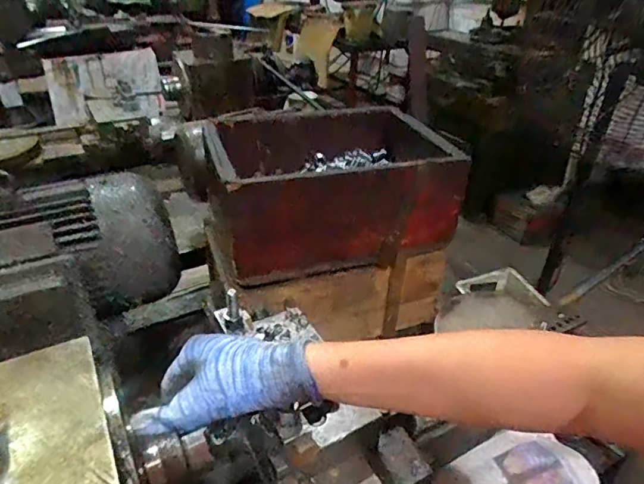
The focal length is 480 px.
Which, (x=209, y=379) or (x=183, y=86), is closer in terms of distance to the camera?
(x=209, y=379)

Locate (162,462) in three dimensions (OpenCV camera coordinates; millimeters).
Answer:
(-123, 169, 366)

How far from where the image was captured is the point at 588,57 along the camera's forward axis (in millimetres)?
1227

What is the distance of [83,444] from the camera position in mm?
319

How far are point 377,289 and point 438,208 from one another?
6.13 inches

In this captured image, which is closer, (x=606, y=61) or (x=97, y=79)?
(x=606, y=61)

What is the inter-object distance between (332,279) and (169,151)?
26.76 inches

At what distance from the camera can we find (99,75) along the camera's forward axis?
2518 mm

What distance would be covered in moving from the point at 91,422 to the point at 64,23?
2.702m

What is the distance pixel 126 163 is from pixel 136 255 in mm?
636

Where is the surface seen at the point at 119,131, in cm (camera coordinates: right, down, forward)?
(-48.5, -26.4, 114.2)

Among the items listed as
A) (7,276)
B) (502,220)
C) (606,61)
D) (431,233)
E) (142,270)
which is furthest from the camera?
(502,220)

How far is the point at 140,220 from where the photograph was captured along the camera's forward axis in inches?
24.85

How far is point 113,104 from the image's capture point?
118.8 centimetres

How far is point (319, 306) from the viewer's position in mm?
719

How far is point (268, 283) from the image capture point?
26.38 inches

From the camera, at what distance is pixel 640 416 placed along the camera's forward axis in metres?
0.307

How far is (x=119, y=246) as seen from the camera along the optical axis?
2.044ft

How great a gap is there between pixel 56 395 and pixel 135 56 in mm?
2557

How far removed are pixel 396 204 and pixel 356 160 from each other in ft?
0.498

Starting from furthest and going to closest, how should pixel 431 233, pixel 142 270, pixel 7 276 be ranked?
pixel 431 233, pixel 142 270, pixel 7 276

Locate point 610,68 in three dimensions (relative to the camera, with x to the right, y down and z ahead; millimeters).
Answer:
(727, -436, 1202)
